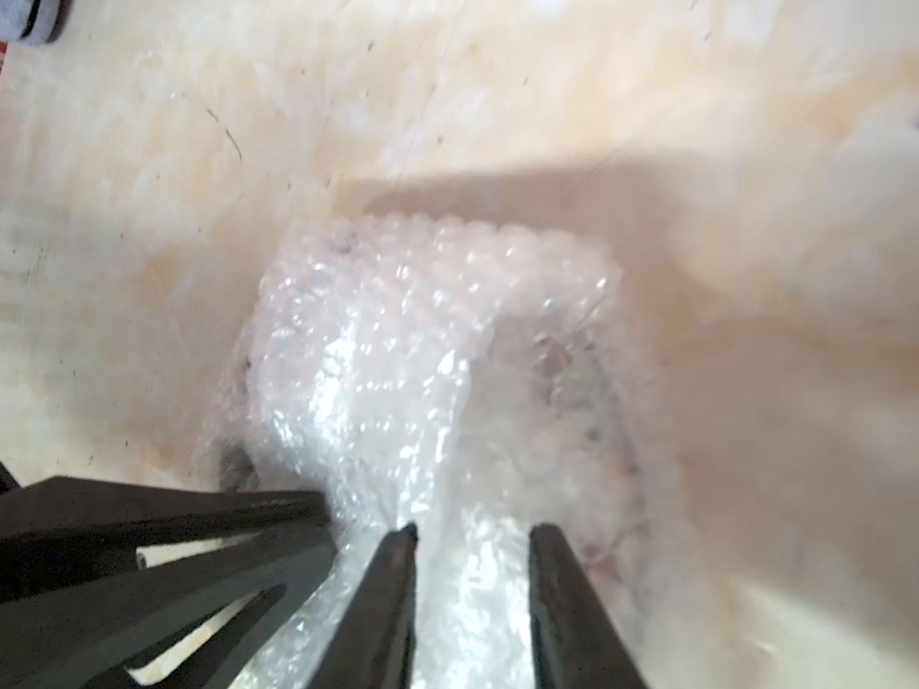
(1) Move the end effector until it points at the shiny bubble wrap located at 442,372 — how far in each direction, sideways and vertical? Report lengths in centimetres. Return JSON. Count right and down as positive.
Solution: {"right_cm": -0.5, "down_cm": -1.6}
(2) Robot self-check: advance 8cm in gripper direction; still short of the shiny bubble wrap located at 442,372? Return JSON.
Solution: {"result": false}
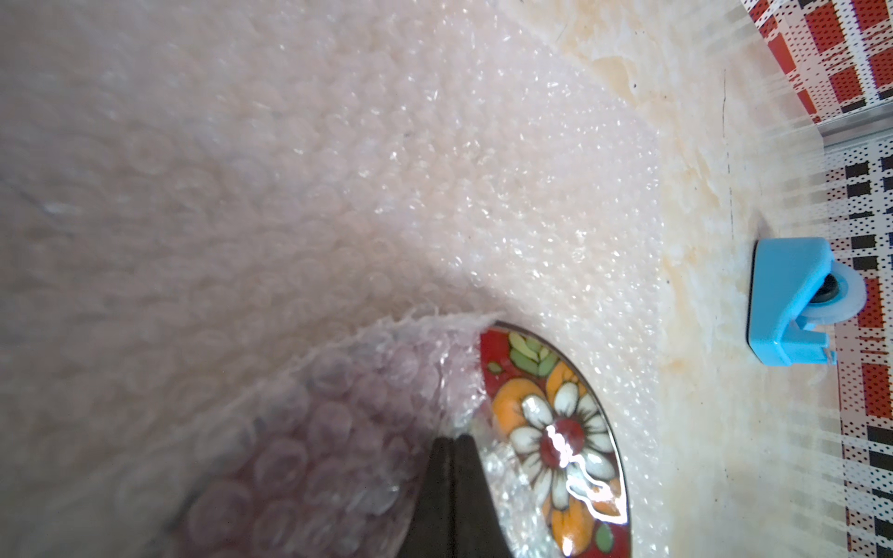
(3) Move the end effector until it points at the bubble wrap located at 274,171 — how far in each direction, sideways and vertical? Report lengths in centimetres. Return JSON. Count right and down as positive.
Solution: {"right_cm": -4.8, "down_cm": -7.3}
(4) Robot self-check: advance 4.3cm in gripper direction; still short of the bubble wrap located at 274,171? Return JSON.
Solution: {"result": false}
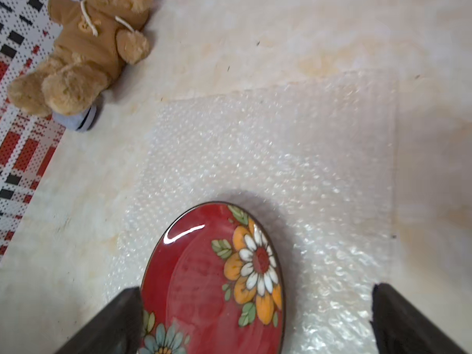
(5) Robot self-check: advance 8cm in gripper direction; still short of the bubble wrap located at 287,151? Return JSON.
Solution: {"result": true}
